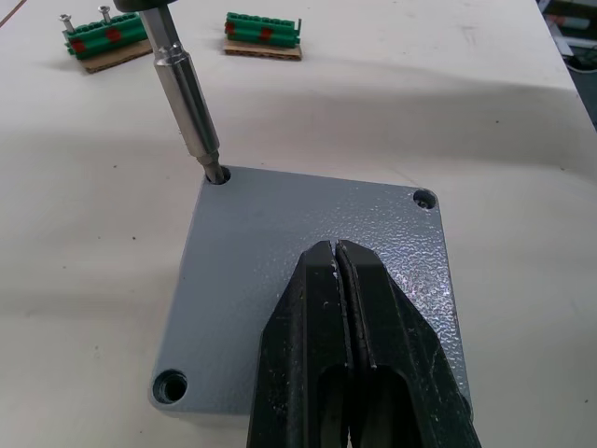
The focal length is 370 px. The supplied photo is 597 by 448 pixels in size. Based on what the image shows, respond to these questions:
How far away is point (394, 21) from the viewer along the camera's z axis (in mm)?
290

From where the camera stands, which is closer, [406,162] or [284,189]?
[284,189]

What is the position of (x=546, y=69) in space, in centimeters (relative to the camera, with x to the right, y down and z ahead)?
(19.3, -11.9, 28.4)

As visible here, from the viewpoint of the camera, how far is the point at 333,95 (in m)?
0.230

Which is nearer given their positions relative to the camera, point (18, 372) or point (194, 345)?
point (194, 345)

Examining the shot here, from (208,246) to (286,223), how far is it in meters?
0.023

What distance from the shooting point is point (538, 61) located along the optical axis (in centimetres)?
28.9

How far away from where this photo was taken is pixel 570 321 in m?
0.166

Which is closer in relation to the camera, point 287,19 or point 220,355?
point 220,355

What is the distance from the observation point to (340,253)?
0.095 m

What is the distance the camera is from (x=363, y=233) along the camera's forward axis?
11.0cm

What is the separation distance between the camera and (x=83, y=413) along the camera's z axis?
0.408ft

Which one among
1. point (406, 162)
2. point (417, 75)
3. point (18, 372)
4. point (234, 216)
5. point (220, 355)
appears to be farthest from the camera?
point (417, 75)

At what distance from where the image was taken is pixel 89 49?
20.9 cm

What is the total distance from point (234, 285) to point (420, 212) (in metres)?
0.061

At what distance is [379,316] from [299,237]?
0.045 metres

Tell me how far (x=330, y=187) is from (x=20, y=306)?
12.7cm

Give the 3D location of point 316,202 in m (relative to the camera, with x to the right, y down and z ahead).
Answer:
(0.006, -0.006, 0.114)

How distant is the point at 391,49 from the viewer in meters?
0.267

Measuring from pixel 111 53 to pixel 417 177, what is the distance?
0.193 m

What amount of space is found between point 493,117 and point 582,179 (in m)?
0.064

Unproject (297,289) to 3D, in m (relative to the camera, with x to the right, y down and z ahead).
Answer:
(0.000, 0.015, 0.082)

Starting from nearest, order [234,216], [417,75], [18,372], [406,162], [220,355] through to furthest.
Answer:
[220,355] < [234,216] < [18,372] < [406,162] < [417,75]
